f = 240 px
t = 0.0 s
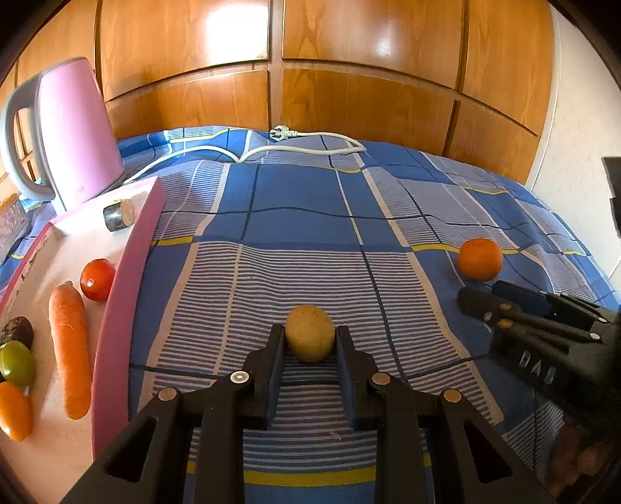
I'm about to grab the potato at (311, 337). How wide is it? 2.4 centimeters
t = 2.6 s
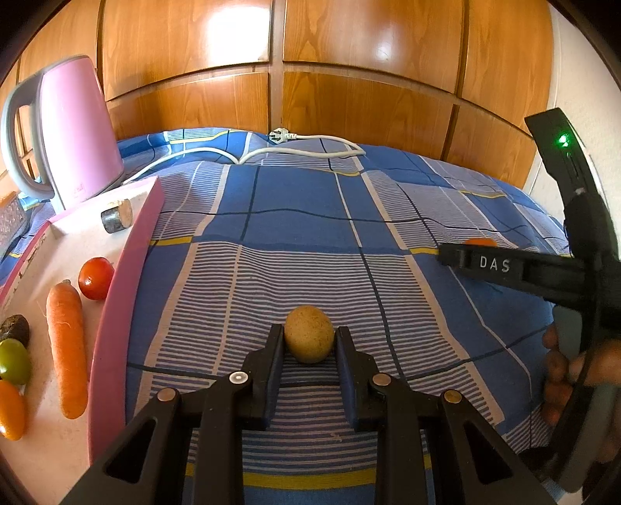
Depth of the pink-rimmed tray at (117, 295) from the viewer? 9.9 centimeters
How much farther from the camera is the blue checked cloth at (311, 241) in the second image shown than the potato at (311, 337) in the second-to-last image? 8.5 centimeters
